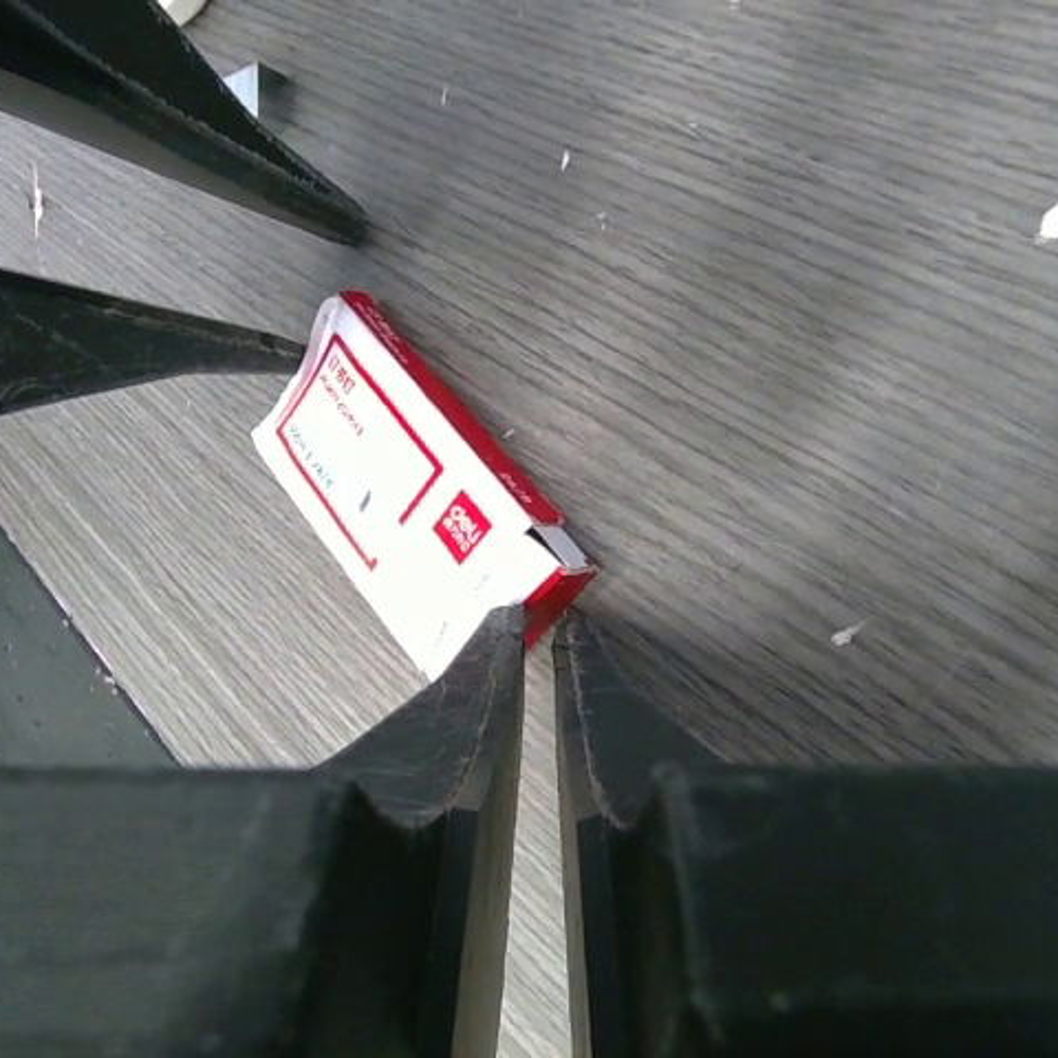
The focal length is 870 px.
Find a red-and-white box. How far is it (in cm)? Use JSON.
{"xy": [428, 516], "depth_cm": 15.8}
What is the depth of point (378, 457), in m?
0.164
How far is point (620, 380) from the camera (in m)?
0.147
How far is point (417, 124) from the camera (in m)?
0.173
